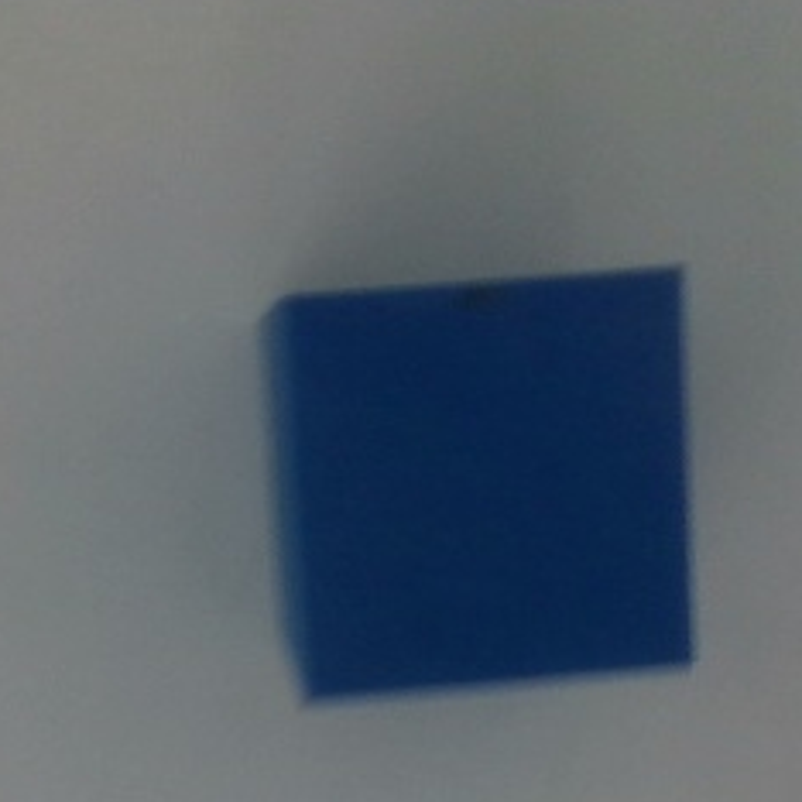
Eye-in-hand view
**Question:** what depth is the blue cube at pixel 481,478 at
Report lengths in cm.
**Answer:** 19 cm

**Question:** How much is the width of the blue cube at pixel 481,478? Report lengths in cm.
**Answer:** 5 cm

